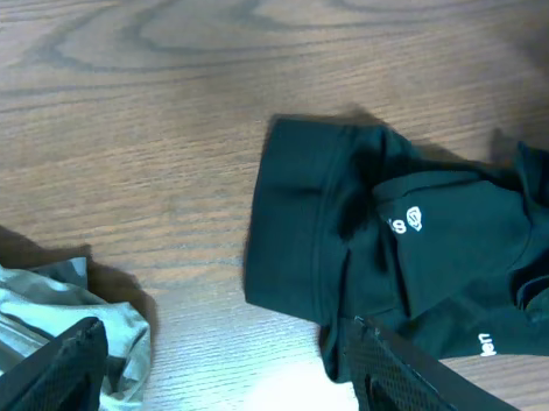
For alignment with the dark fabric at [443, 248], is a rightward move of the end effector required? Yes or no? yes
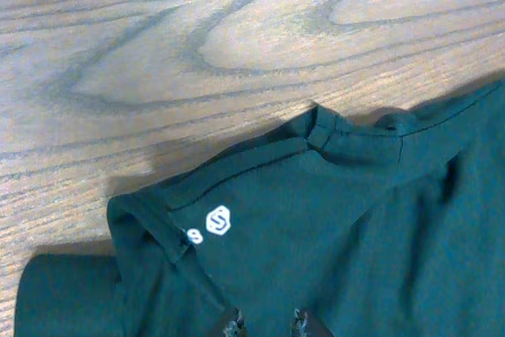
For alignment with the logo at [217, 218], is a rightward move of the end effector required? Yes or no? no
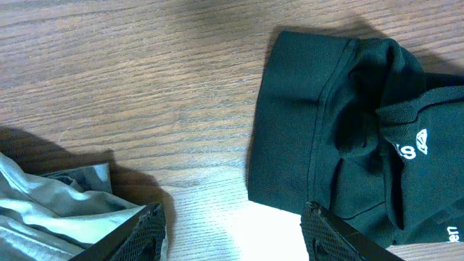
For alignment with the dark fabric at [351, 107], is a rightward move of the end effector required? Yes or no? yes
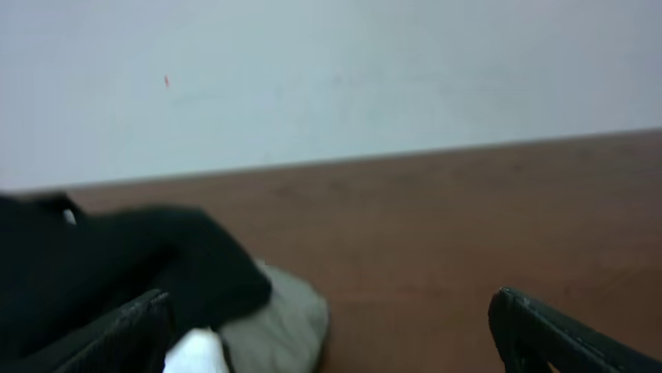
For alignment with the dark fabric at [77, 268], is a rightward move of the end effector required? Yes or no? no
